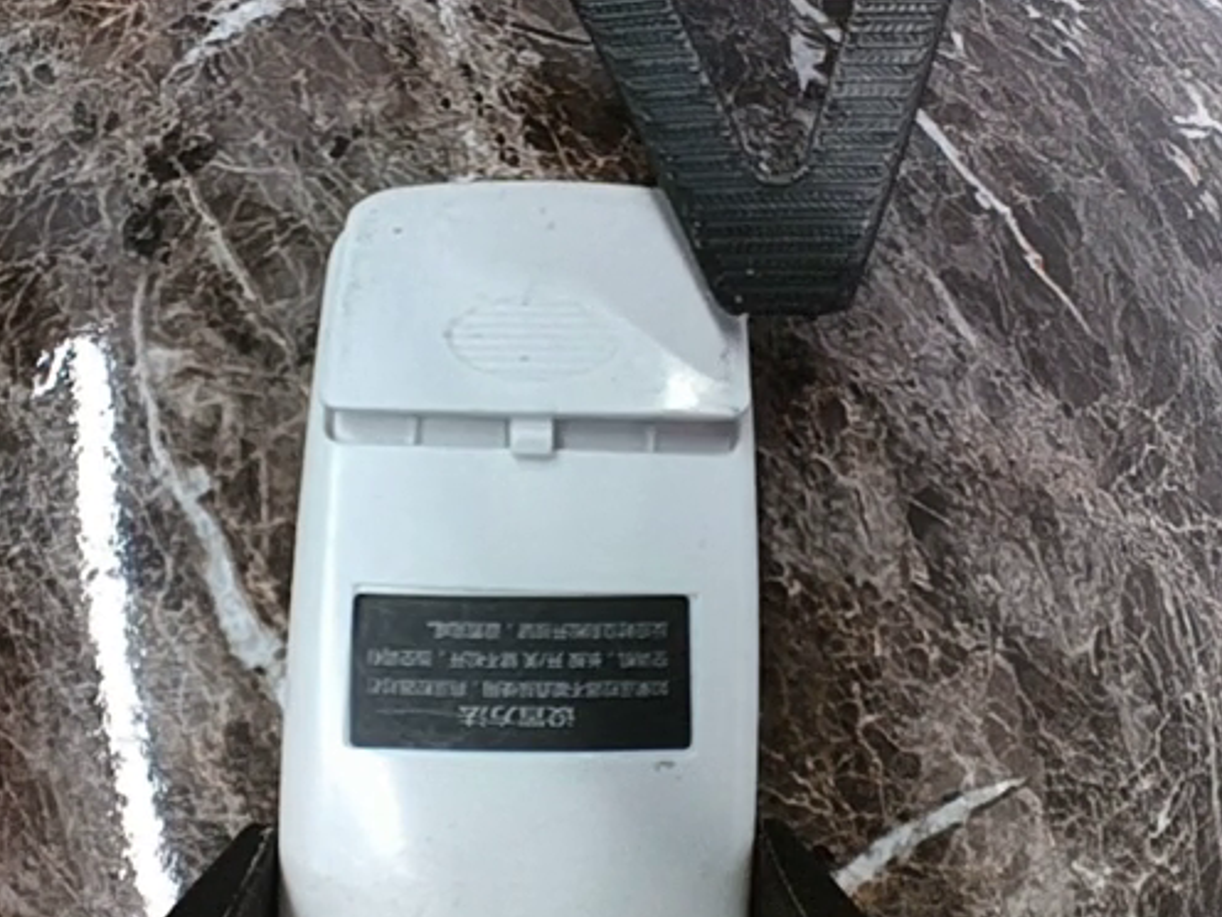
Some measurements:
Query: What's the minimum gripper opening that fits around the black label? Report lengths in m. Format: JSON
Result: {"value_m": 0.017}
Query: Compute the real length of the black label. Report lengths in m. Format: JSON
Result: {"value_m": 0.036}
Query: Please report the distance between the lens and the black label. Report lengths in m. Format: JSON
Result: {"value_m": 0.088}
